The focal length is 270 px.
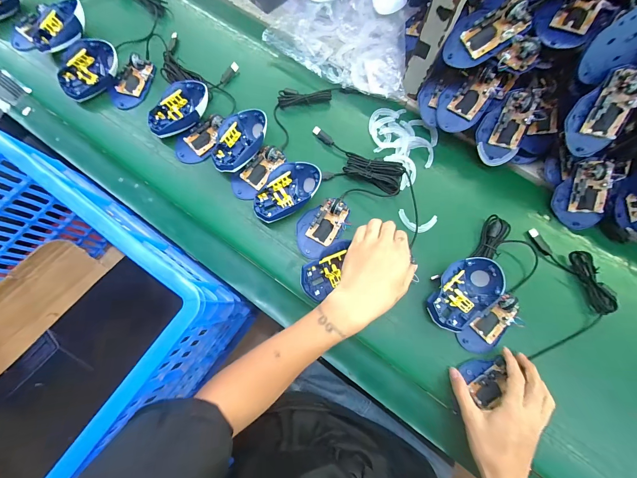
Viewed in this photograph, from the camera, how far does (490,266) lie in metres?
0.408

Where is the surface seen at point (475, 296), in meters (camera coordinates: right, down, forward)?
(0.236, 0.086, 0.412)

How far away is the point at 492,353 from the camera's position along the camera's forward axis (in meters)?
0.408

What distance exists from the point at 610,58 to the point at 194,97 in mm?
607

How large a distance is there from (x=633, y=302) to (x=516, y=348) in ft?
0.634

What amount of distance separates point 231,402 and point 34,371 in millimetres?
602

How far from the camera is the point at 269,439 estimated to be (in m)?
0.393

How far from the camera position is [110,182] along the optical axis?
0.475 metres

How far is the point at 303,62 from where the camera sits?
507mm

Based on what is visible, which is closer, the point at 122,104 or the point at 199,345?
the point at 199,345

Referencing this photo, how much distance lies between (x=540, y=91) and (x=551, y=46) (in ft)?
0.220

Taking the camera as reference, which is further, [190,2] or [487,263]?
[190,2]

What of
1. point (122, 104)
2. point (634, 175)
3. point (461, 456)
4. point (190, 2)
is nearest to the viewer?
point (461, 456)

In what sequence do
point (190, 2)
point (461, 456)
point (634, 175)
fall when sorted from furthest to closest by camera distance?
point (190, 2) > point (634, 175) > point (461, 456)

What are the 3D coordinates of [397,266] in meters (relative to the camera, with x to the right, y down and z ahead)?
(0.095, 0.033, 0.328)

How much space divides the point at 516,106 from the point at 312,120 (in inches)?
12.78

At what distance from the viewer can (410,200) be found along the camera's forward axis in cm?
45.6

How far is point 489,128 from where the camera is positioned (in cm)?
44.3

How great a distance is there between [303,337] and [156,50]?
59.0 cm

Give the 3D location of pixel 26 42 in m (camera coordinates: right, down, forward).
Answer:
(-0.576, -0.386, 0.540)

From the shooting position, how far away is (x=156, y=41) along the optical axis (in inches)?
20.23

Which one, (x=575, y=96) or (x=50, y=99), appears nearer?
(x=575, y=96)

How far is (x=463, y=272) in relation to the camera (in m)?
0.408
